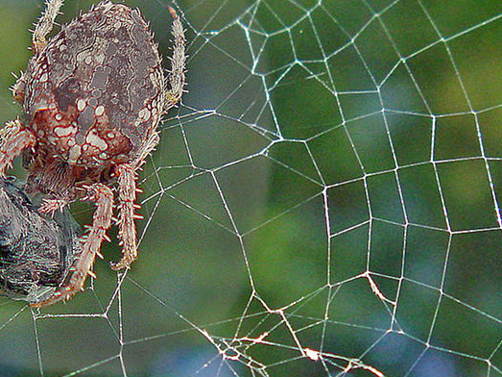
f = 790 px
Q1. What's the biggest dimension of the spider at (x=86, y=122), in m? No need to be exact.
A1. 0.02 m

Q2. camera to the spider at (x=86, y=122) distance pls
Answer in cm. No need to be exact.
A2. 5 cm

